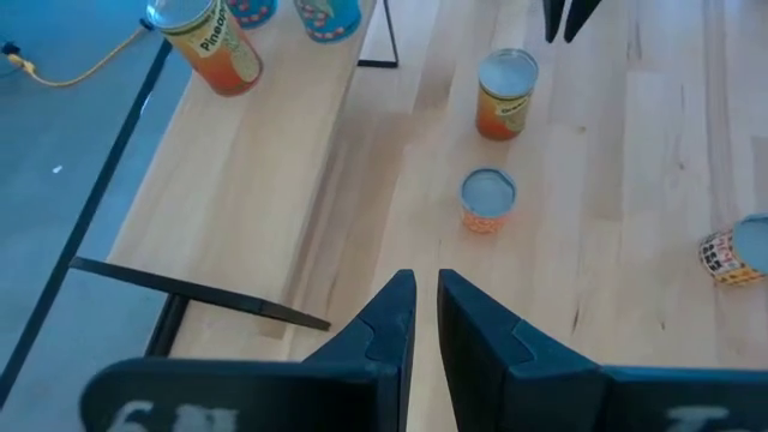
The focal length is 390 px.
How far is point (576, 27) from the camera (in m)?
0.34
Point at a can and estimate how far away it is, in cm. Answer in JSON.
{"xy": [508, 72], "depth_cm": 44.3}
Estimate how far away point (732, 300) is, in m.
0.42
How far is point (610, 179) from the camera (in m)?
0.49
